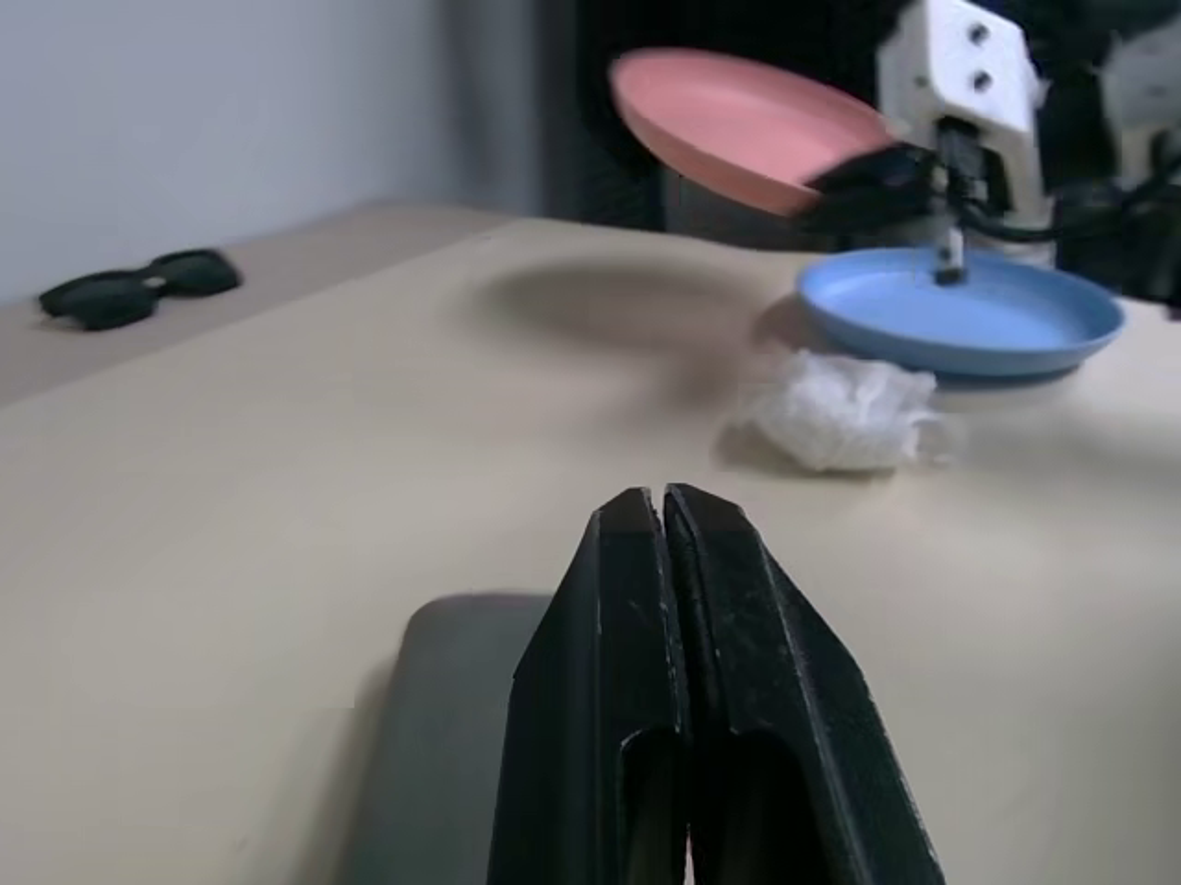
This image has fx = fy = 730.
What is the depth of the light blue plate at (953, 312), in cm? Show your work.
True span ≈ 17.9 cm
Endpoints: (805, 304), (1122, 323)
Apparent span = √((1122 - 805)² + (323 - 304)²) = 318 px
Depth = focal length · true span / apparent span = 730 · 17.9 / 318 = 41.1 cm
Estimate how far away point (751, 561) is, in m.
0.07
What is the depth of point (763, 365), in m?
0.41
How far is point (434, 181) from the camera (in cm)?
88.2
